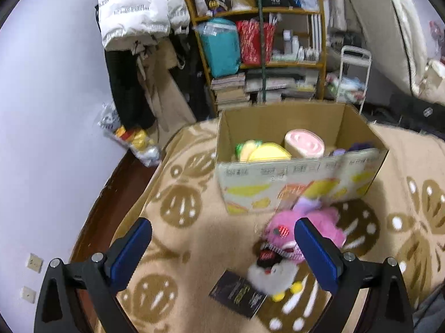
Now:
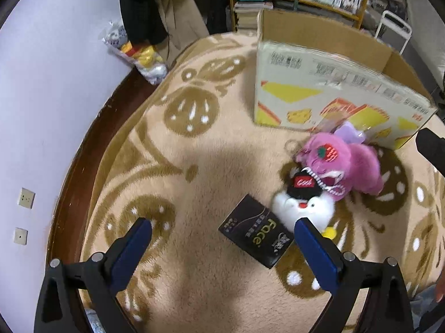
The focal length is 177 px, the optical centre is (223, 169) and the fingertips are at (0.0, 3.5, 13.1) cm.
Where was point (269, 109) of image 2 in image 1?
[236, 204]
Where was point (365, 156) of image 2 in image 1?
[318, 223]
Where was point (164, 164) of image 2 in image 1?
[165, 251]
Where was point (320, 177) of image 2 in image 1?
[281, 249]
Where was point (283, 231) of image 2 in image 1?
[255, 292]
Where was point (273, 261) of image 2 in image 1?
[251, 313]
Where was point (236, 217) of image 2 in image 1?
[220, 285]
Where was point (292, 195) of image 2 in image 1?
[260, 265]
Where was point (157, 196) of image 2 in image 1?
[162, 274]
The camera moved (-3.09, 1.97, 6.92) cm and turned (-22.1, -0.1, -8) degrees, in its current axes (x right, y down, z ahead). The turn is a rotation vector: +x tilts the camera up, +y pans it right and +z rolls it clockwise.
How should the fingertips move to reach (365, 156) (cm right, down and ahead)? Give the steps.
Same point in image 1: (318, 223)
Lens distortion: too large to triangulate
Estimated depth ≈ 13.8 cm
Right of the camera ≈ 14.7 cm
Down from the camera ≈ -1.3 cm
Offset = (right, down, depth) − fingertips = (14.7, -1.3, 13.8) − (0.0, 3.5, 13.1) = (14.7, -4.8, 0.7) cm
Between the fingers? no
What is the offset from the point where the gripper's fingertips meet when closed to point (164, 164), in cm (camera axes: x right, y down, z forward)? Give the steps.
Same point in image 1: (165, 251)
Lens distortion: too large to triangulate
Estimated depth ≈ 22.3 cm
Right of the camera ≈ -7.7 cm
Down from the camera ≈ -0.6 cm
Offset = (right, down, depth) − fingertips = (-7.7, -0.6, 22.3) − (0.0, 3.5, 13.1) = (-7.7, -4.1, 9.2) cm
Between the fingers? no
